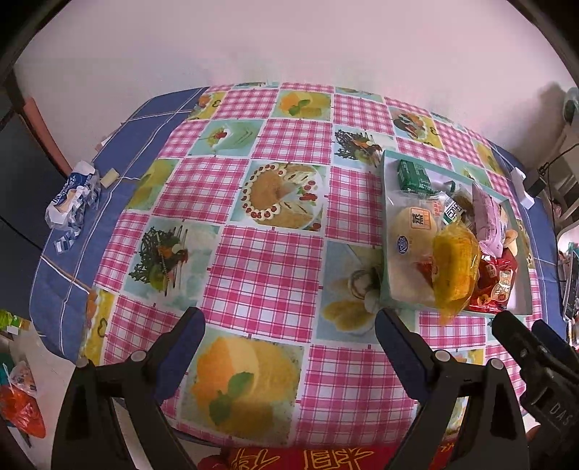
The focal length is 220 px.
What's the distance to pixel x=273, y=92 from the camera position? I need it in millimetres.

It's about 412 millimeters away.

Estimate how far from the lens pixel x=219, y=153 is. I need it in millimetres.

Looks like 334 millimeters.

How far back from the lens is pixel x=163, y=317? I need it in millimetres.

Around 220 millimeters.

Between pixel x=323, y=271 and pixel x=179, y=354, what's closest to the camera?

Pixel x=179, y=354.

